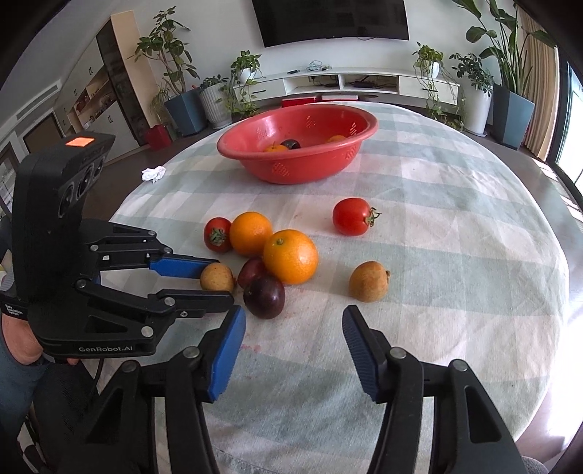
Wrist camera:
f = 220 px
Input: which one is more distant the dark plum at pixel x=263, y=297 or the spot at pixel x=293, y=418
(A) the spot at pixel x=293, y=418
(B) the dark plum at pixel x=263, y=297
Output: (B)
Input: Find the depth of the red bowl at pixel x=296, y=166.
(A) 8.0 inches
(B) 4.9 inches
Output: (A)
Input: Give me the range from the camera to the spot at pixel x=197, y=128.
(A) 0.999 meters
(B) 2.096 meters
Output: (B)
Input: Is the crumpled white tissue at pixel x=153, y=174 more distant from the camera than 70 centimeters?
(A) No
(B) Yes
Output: (A)
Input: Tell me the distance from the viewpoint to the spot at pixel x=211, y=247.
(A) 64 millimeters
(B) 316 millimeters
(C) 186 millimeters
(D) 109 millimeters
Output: (C)
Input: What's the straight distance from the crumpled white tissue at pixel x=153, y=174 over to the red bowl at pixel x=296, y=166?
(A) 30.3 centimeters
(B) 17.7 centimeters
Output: (A)
